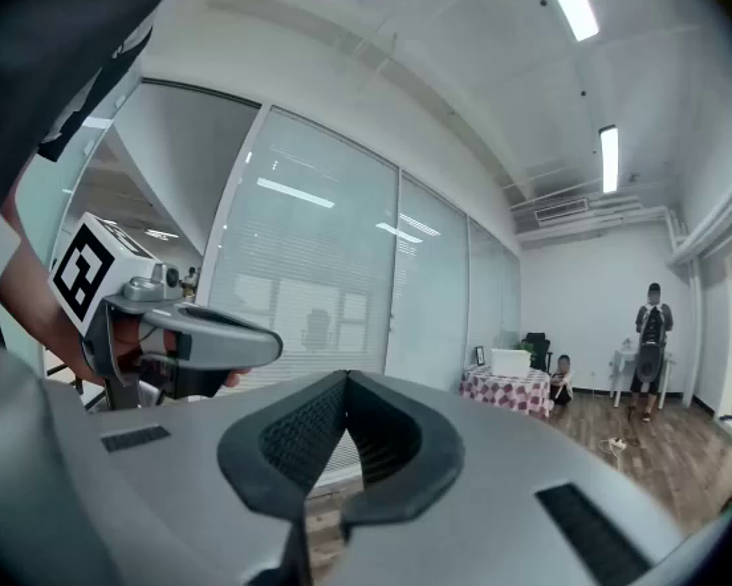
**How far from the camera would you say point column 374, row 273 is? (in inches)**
Approximately 53.4in.

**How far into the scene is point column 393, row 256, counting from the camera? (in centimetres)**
Approximately 146.1cm.

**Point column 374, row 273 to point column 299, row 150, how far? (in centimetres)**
Approximately 95.1cm.

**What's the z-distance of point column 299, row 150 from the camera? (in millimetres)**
Approximately 1037mm.

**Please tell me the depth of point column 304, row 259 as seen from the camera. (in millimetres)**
Approximately 1078mm.

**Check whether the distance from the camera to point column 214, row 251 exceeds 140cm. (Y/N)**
N.

